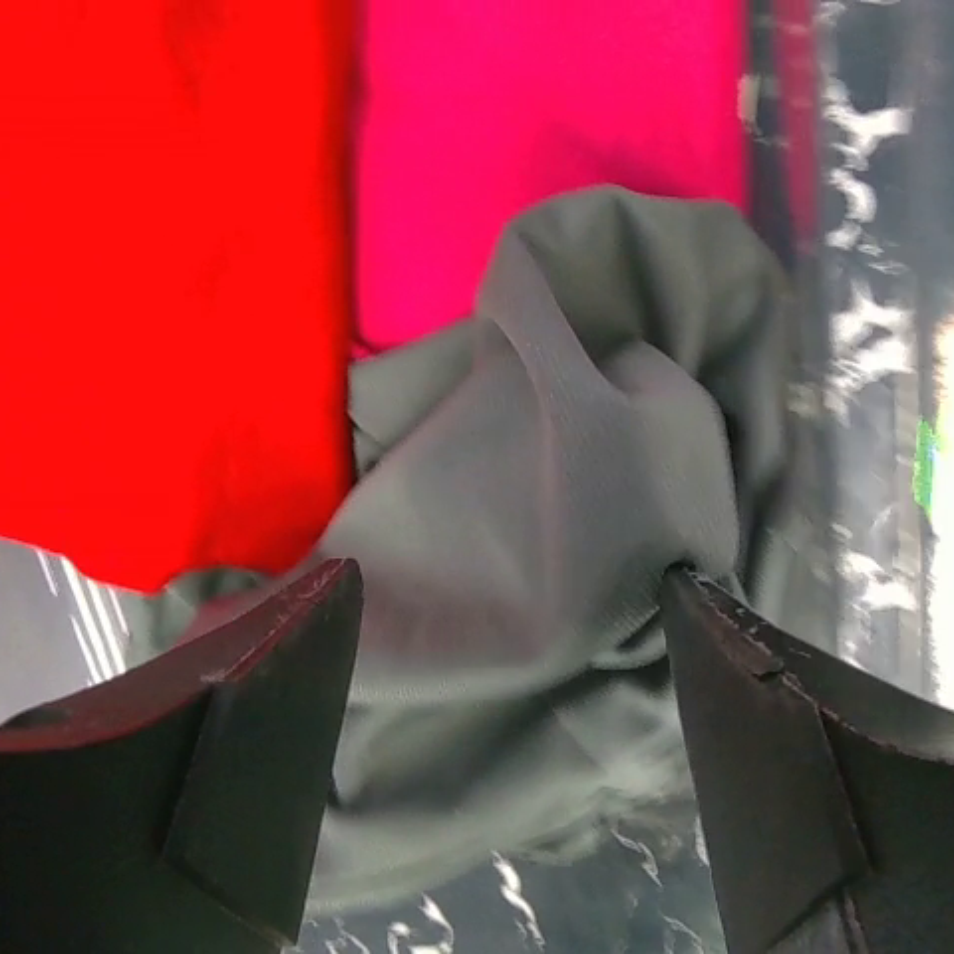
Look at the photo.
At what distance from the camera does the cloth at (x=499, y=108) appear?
16.6 cm
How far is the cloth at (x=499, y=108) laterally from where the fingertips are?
left by 0.3 cm
